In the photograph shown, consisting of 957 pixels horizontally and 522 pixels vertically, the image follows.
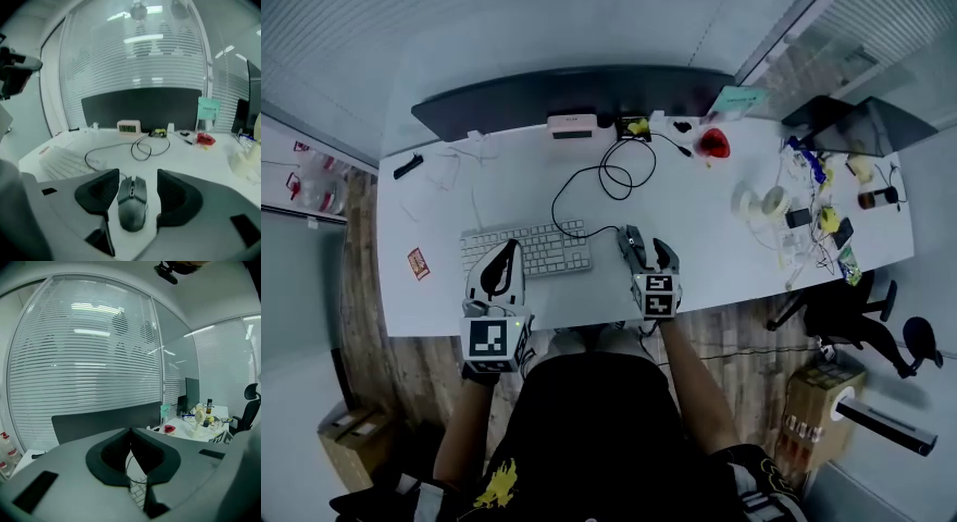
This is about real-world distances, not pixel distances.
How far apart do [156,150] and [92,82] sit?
2.205 ft

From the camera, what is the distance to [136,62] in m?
0.397

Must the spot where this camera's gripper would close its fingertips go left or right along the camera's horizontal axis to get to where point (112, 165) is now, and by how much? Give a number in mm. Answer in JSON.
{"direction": "left", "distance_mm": 70}

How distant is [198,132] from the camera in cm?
36.7

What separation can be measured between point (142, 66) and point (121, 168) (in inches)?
22.02

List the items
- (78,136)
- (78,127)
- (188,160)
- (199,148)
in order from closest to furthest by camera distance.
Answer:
(188,160) → (199,148) → (78,136) → (78,127)

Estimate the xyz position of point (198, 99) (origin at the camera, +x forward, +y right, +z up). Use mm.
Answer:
(314, 374, 172)

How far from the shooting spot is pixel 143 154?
1.000ft

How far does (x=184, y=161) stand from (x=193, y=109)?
306mm

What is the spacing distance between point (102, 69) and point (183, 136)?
71.4cm

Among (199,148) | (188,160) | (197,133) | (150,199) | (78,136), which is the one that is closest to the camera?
(150,199)

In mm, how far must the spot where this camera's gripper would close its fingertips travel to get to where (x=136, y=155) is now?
209

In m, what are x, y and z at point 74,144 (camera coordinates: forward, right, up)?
(0.434, -0.356, -0.088)

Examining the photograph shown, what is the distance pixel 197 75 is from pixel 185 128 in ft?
1.134

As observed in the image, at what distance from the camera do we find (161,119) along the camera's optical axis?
433 mm

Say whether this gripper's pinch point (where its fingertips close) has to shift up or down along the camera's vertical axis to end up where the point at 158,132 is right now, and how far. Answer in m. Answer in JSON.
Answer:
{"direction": "up", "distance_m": 0.040}

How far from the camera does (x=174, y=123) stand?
1.363ft

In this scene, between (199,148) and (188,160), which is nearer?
(188,160)

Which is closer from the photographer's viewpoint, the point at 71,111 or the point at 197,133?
the point at 197,133

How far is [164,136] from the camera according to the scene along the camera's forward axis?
1.276ft

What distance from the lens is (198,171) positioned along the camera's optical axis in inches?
7.08

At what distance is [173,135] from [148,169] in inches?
10.85

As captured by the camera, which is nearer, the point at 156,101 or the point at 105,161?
the point at 105,161

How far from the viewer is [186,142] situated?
327mm

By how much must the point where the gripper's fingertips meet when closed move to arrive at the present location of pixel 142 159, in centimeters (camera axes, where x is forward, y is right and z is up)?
(17.4, 4.1, -6.0)

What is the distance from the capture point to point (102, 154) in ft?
1.088

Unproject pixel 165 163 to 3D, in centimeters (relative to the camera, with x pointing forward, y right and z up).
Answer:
(24.5, 12.1, -12.0)
